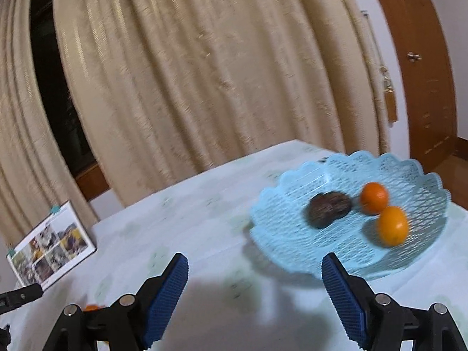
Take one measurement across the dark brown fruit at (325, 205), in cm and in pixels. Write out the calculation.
Real size ≈ 3.8 cm
Edge pixels: (318, 193), (335, 220)
Size in pixels = √((335 - 318)² + (220 - 193)²) = 32 px
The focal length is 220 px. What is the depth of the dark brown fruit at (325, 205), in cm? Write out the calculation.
Depth = focal length · real size / size in pixels = 220 · 3.8 / 32 = 26.1 cm
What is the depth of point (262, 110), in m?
0.785
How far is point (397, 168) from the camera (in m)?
0.233
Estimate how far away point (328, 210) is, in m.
0.239
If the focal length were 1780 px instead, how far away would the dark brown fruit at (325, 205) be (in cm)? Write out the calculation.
Depth = focal length · real size / size in pixels = 1780 · 3.8 / 32 = 211.4 cm
